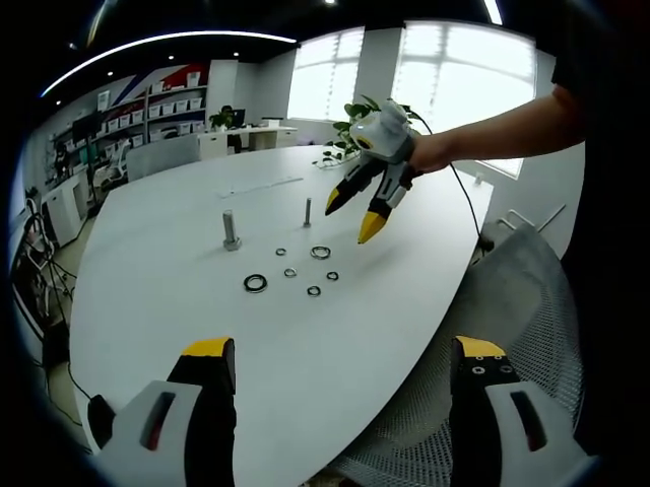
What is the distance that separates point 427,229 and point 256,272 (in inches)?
15.73

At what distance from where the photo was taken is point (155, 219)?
0.386 metres

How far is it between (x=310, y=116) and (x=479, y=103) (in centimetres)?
273.0

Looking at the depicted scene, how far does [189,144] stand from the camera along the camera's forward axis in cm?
83.5

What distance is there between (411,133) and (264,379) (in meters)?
0.354

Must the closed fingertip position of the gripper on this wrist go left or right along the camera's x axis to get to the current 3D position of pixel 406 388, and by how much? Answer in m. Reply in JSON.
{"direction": "right", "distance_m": 0.068}

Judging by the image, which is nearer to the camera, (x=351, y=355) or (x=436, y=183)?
(x=351, y=355)

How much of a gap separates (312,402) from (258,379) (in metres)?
0.057

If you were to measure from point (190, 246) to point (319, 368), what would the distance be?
31.1 centimetres

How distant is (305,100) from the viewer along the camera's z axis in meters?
3.146

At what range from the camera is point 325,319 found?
0.822 ft

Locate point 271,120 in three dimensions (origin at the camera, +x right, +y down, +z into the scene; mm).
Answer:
(-1072, -2108, 2958)

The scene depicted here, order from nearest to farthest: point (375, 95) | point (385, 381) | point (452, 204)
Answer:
point (385, 381), point (452, 204), point (375, 95)

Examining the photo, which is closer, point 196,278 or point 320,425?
point 320,425

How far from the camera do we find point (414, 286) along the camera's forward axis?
320mm

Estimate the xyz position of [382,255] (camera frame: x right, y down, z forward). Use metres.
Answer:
(0.081, 0.012, 0.380)

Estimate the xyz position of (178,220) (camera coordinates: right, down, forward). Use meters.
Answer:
(-0.366, -0.065, 0.394)

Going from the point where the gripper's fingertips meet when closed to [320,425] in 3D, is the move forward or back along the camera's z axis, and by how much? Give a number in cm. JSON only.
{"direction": "forward", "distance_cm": 2.8}

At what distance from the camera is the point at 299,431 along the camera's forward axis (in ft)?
0.446

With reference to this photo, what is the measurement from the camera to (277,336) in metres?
0.221

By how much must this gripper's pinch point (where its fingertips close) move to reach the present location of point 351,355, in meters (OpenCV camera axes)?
(0.013, 0.057, 0.097)

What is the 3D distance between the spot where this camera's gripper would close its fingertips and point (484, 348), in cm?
8.0

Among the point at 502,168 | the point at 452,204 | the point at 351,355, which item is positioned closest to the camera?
the point at 351,355

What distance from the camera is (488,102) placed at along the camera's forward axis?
56.41 inches

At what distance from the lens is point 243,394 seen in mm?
156

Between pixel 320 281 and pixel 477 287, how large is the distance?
26.0cm

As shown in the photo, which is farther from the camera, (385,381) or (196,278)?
(196,278)
